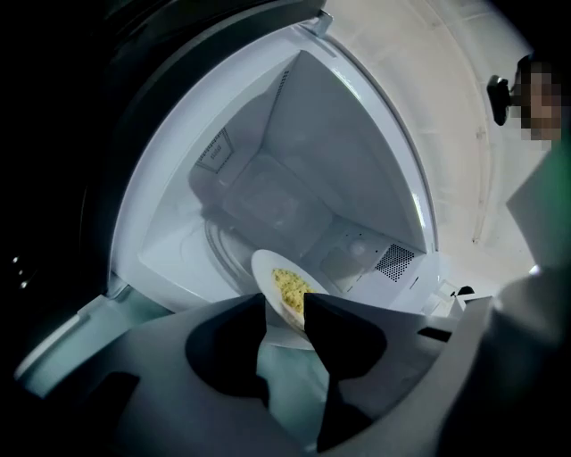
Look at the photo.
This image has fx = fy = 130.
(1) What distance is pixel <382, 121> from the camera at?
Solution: 7.3 cm
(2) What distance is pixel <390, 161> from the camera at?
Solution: 9.2 cm
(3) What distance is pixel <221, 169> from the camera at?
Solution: 23.5 cm
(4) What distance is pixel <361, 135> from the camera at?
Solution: 9.0 cm
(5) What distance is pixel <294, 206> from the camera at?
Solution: 36.3 cm
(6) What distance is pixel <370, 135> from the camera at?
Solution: 8.4 cm
